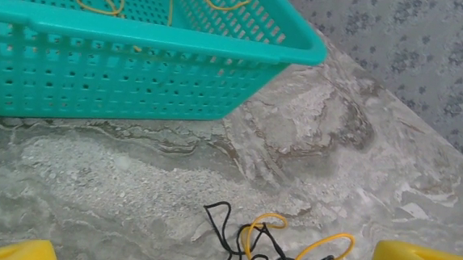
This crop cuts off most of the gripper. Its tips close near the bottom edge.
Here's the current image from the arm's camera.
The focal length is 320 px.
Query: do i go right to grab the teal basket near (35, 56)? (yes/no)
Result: no
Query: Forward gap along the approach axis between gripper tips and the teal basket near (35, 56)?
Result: Around 9.8 cm to go.
